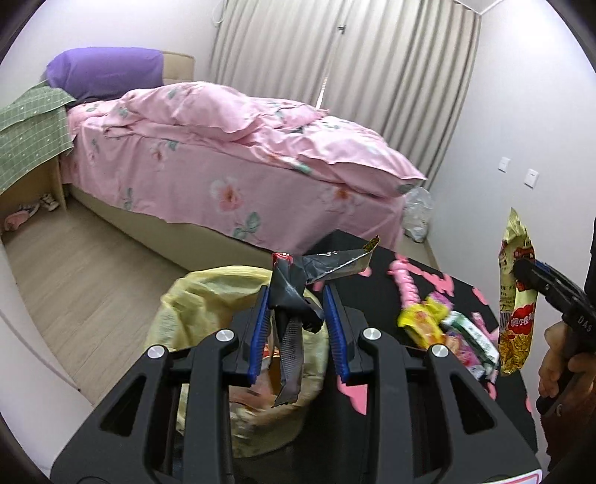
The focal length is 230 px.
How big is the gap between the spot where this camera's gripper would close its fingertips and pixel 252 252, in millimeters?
597

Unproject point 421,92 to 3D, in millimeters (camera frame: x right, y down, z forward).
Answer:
(1223, -1418, 1652)

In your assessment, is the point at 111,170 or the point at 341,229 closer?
the point at 341,229

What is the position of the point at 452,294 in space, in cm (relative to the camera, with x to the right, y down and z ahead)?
(38.9, 14.1, 46.0)

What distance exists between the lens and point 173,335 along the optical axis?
218 millimetres

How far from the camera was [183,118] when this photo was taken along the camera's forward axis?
1.786 feet

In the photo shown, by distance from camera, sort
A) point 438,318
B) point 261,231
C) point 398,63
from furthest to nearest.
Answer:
point 398,63 → point 261,231 → point 438,318

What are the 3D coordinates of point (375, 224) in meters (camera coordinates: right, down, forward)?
(0.206, -0.034, 0.570)

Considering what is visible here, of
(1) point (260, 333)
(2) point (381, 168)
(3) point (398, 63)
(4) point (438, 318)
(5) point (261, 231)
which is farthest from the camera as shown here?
(3) point (398, 63)

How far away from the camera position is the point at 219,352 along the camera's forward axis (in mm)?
69

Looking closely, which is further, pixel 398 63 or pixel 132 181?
pixel 398 63

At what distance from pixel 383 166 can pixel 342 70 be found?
6.450 ft

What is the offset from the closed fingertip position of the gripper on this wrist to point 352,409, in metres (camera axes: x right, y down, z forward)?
(0.060, 0.147, 0.056)

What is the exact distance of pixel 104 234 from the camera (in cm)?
90.4

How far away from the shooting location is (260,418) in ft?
0.568

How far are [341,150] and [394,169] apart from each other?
0.457ft

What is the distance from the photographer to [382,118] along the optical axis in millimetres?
1916

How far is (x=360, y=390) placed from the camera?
0.686 feet

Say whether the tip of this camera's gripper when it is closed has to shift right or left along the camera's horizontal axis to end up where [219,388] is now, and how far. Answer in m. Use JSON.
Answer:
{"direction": "left", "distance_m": 0.022}

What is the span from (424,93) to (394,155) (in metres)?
1.955

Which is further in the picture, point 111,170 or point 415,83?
point 415,83

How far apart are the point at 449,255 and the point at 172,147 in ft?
5.676

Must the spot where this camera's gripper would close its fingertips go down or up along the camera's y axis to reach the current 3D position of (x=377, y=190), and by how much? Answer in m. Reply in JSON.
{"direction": "up", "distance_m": 0.150}

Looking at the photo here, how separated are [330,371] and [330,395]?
1.36 inches

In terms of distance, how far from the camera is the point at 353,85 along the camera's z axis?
1.825m

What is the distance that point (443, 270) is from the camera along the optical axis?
4.516 ft

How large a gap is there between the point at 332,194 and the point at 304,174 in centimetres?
8.7
